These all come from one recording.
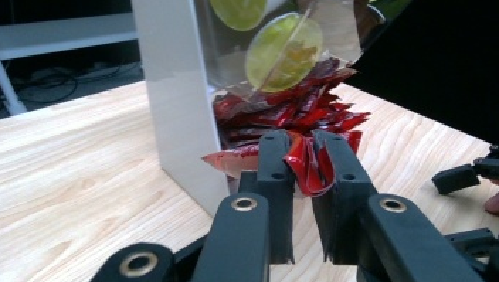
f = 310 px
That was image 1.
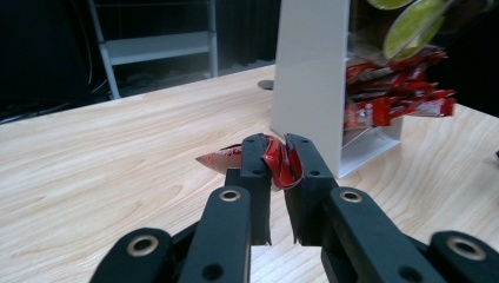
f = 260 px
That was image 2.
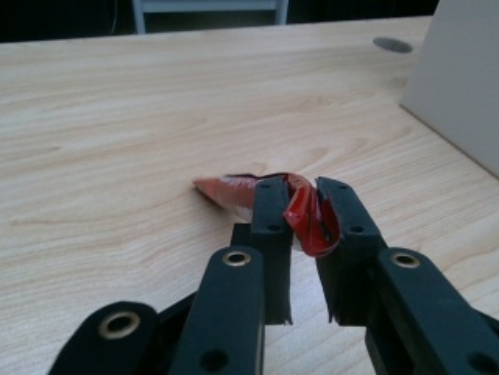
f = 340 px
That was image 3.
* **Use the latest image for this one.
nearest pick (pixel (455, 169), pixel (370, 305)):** Pixel (370, 305).
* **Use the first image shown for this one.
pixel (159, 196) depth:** 30.2 centimetres.
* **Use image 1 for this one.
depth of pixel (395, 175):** 34.1 centimetres.
